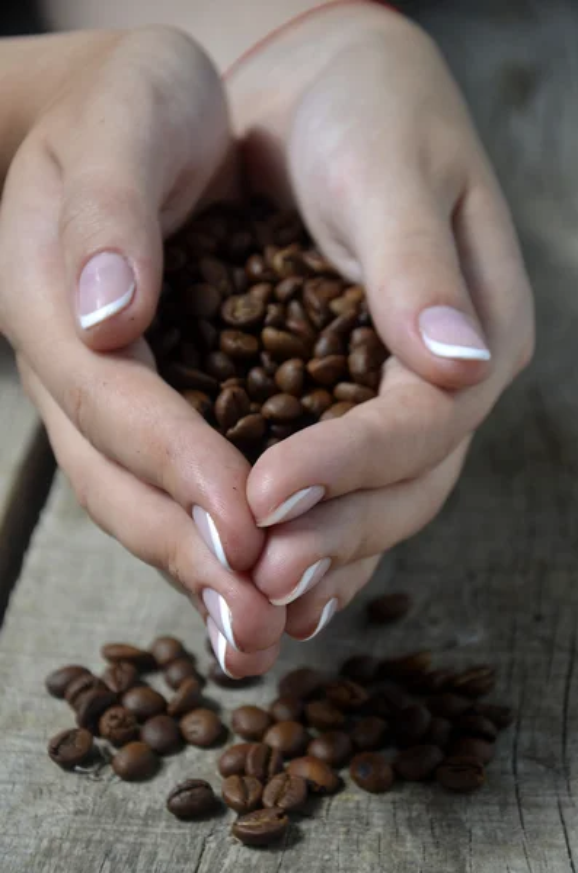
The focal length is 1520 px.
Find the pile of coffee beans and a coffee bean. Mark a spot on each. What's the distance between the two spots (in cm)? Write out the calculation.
Pile of coffee beans: at (281, 731), depth ≈ 30.4 cm
Coffee bean: at (261, 827), depth ≈ 28.0 cm
Difference across the image ≈ 1.3 cm
Depth difference = 30.4 - 28.0 = 2.4 cm
Straight-line distance = √(difference across the image² + depth difference²) = √(1.3² + 2.4²) = 2.7 cm
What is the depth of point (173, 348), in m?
0.31
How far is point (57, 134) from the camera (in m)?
0.32
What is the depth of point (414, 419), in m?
0.28
